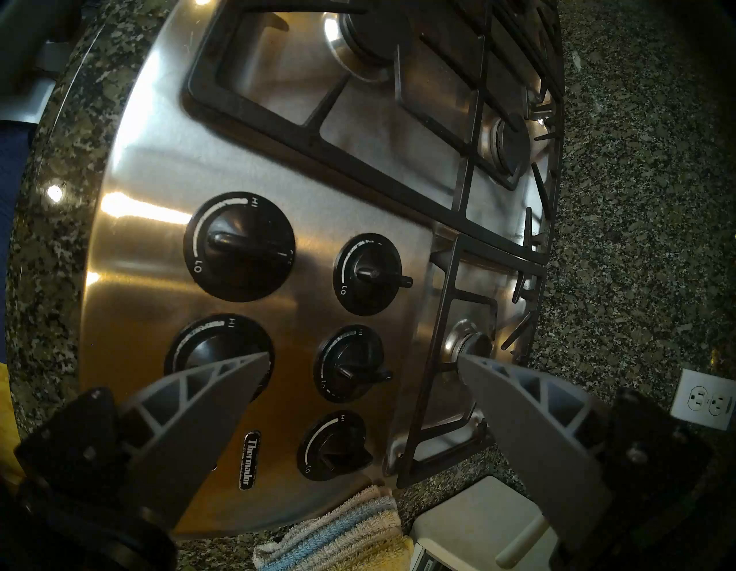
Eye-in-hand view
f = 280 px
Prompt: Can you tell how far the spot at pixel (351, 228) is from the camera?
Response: Its depth is about 21.8 centimetres.

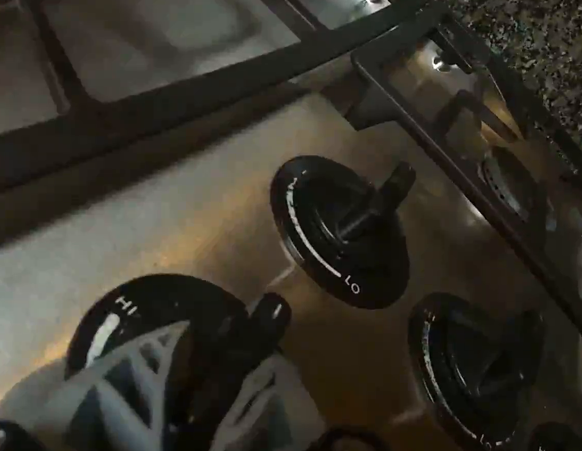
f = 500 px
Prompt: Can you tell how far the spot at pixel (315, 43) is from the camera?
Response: Its depth is about 24.1 centimetres.

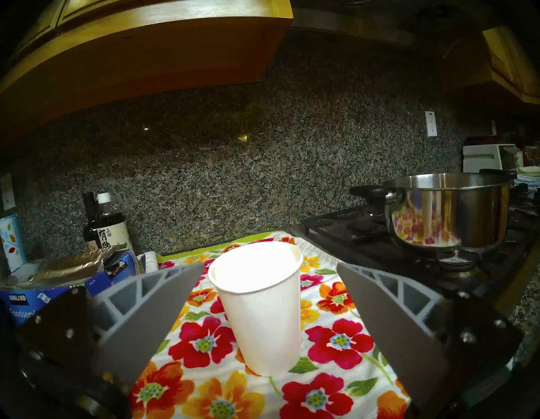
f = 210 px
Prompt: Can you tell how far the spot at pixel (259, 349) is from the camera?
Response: Its depth is about 16.1 centimetres.

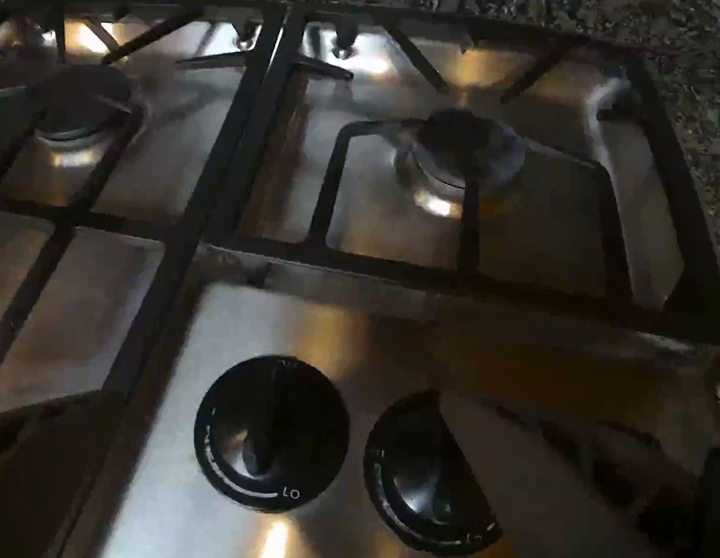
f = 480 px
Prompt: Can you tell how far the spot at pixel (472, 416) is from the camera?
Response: Its depth is about 10.3 centimetres.

